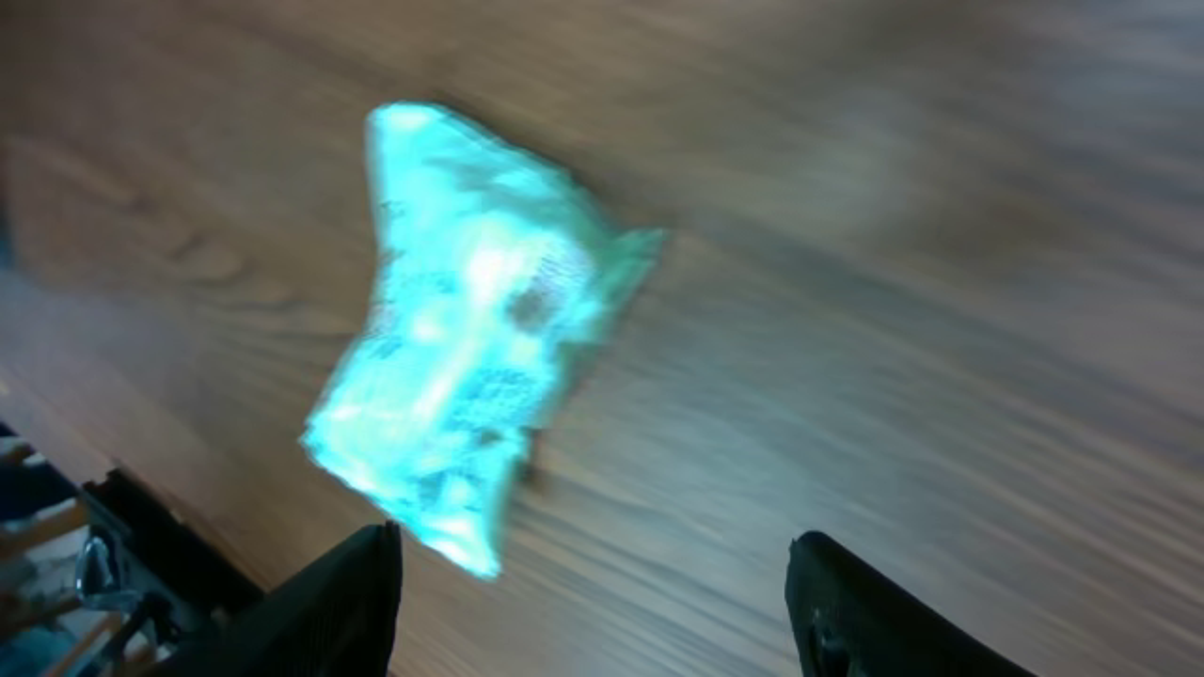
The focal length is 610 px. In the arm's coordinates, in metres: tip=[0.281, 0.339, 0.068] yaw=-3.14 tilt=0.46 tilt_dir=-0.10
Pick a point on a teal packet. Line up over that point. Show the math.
Teal packet: at (512, 273)
Going straight down, the gripper lands at: (729, 372)
Error right in the image ≈ -0.053 m
Error up in the image ≈ 0.025 m
Image right, in the arm's axes = (cos(yaw), sin(yaw)) = (cos(-3.14), sin(-3.14)) = (-1.000, -0.002)
Image up, in the arm's axes = (-sin(yaw), cos(yaw)) = (0.002, -1.000)
Move = error right × image right + error up × image up = -0.053 × (-1.000, -0.002) + 0.025 × (0.002, -1.000) = (0.053, -0.025) m
Goal = tip + move = (0.281, 0.339) + (0.053, -0.025) = (0.334, 0.314) m
Length of the move = √(0.053² + (-0.025)²) = 0.059 m
Lined up before the move (within 0.02 m)? 0.059 ≥ 0.02, so no
